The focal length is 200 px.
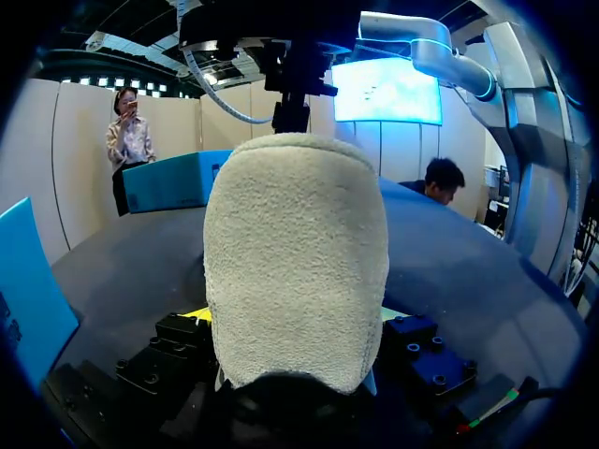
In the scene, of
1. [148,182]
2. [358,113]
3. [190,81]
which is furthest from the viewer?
[190,81]

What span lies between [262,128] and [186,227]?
7.444 ft

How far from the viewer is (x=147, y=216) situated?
0.427 meters

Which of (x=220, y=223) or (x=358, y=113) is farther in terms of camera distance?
(x=358, y=113)

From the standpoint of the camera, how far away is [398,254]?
0.228 metres

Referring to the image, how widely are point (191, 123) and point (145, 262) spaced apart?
281.7cm

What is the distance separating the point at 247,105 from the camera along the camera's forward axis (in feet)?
7.007

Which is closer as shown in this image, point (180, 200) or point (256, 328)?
point (256, 328)

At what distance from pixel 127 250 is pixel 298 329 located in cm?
35.6

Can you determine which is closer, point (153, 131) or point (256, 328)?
point (256, 328)

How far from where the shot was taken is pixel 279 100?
2.017 m

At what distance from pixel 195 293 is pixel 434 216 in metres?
0.454

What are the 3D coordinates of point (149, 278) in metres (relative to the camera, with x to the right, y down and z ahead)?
(-0.179, 0.059, 0.186)

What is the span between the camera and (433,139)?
6.026 ft

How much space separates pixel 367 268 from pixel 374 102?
6.272 feet

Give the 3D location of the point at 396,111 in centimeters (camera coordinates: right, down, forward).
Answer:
(85.2, -101.2, 133.2)

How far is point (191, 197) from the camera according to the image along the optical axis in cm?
45.6

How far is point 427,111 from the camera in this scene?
1.155 m

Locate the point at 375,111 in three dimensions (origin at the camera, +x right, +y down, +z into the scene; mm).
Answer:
(704, -1057, 1455)

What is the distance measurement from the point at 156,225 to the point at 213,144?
8.286 ft

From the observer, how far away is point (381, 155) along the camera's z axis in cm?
202.1

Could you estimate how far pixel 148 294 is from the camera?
0.160 metres

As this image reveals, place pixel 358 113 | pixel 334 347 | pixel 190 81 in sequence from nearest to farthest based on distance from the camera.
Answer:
pixel 334 347 < pixel 358 113 < pixel 190 81
